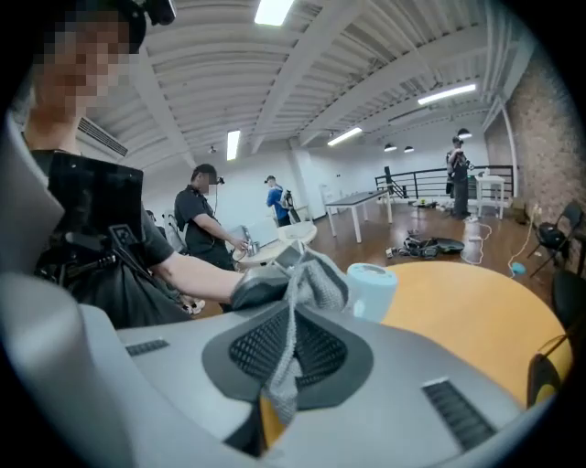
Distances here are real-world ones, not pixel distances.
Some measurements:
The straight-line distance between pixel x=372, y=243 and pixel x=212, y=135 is 391 cm.
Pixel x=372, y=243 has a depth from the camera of 221 cm.
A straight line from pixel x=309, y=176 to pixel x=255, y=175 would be 181 cm long.
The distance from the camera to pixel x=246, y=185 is 387 cm.
